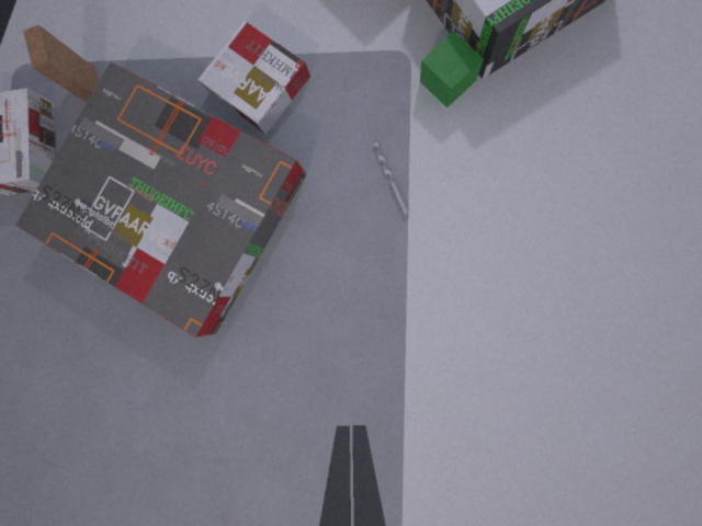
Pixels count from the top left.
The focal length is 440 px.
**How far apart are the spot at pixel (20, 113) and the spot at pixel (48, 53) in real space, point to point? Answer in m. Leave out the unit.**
0.08

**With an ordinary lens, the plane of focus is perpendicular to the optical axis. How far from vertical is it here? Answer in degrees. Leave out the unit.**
82

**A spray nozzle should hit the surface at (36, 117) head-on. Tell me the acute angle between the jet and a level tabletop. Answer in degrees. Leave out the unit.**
0

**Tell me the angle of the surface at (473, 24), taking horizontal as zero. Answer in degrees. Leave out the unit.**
90

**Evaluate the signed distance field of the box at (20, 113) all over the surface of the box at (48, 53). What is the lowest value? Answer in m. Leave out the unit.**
0.04

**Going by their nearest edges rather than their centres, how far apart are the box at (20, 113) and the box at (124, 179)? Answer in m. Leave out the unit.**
0.02

